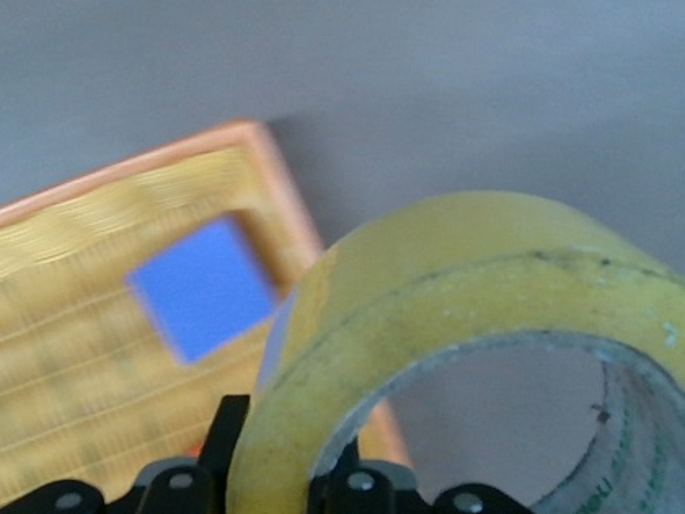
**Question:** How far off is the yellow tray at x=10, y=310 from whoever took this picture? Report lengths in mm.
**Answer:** 400 millimetres

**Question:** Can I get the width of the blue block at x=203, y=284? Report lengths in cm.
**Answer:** 6.7 centimetres

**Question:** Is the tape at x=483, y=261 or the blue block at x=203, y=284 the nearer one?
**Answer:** the tape

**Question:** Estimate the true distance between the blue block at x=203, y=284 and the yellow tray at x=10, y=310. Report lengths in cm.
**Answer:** 14.6 centimetres

